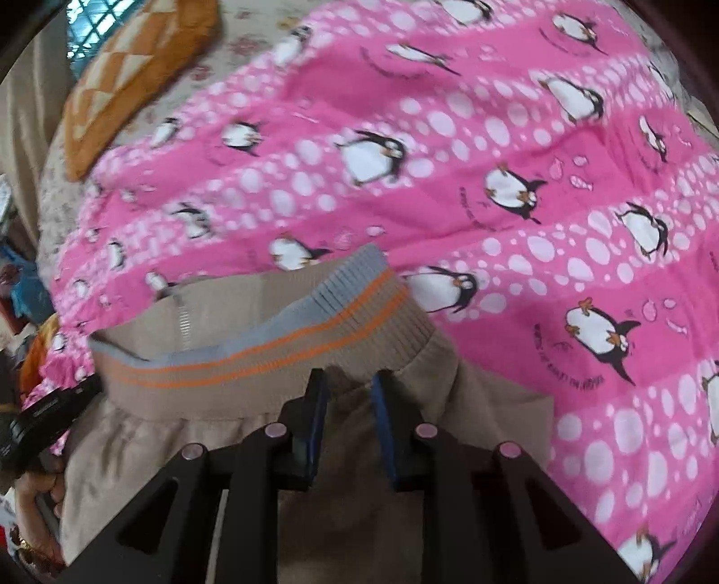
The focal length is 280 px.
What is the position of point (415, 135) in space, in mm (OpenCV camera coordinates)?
(51, -129, 174)

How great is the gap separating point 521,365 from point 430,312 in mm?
73

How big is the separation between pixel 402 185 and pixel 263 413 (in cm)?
18.2

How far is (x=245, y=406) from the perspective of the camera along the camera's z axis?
0.459 ft

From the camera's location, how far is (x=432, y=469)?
63 mm

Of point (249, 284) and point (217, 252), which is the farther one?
point (217, 252)

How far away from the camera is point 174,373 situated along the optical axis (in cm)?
15.3

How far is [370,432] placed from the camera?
0.11m

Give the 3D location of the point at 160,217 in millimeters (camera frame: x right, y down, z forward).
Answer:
(-218, -104, 254)

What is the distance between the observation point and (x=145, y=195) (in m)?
0.23

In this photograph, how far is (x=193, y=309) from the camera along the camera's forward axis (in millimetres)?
180

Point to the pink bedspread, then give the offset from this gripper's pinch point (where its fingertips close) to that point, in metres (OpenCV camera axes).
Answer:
(494,157), offset (0.110, -0.149, 0.035)

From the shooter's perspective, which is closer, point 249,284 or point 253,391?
point 253,391

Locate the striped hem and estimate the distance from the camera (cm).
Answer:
(288, 333), 14.4 cm

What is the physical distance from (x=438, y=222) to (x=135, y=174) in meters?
0.33

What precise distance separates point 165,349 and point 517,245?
26.7cm

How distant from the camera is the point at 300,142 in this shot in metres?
0.20

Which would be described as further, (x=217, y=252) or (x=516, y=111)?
(x=217, y=252)

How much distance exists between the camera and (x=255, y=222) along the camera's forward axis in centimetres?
22.7
